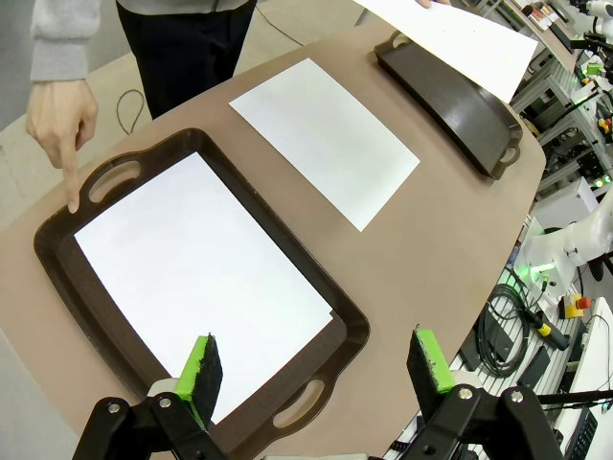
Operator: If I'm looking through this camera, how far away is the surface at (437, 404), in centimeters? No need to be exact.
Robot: 9
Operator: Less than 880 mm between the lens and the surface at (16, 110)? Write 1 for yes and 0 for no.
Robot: 0
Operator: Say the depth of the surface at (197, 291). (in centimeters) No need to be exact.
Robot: 42
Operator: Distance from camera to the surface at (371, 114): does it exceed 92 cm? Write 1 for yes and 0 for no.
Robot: 0
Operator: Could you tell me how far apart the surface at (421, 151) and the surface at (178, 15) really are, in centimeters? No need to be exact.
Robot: 53
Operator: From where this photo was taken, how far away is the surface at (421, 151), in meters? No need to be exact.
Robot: 0.63
